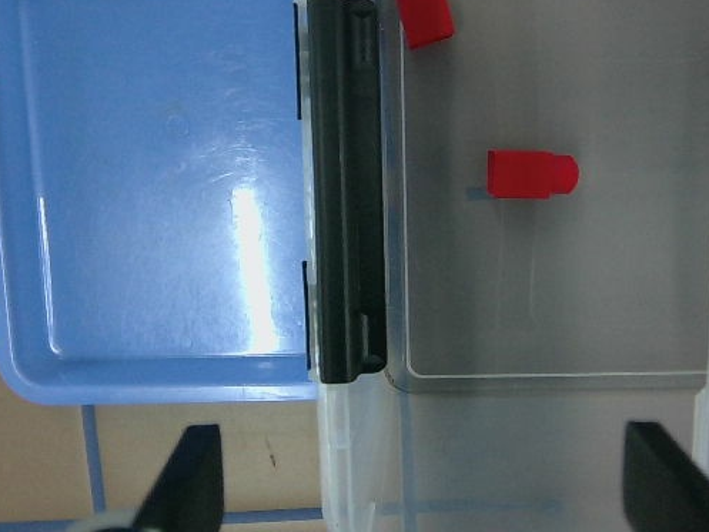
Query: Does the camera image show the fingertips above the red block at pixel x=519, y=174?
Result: No.
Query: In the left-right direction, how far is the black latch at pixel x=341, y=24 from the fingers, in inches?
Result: 1.1in to the left.
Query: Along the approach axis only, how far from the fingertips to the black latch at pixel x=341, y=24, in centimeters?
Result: Approx. 15.0cm.
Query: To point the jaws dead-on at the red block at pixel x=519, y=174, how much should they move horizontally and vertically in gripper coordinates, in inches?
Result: It's 3.3in to the right and 1.6in up.
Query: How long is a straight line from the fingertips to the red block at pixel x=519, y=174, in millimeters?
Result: Distance is 298mm.
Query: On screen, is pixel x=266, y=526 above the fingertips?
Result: No.
